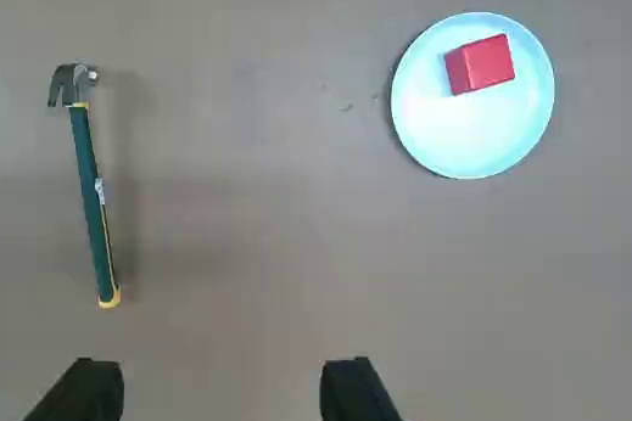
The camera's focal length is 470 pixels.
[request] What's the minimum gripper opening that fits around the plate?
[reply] Approx. 7.4 inches
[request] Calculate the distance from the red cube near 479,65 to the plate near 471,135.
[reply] Approx. 3.4 inches
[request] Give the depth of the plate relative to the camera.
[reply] Approx. 21.6 inches
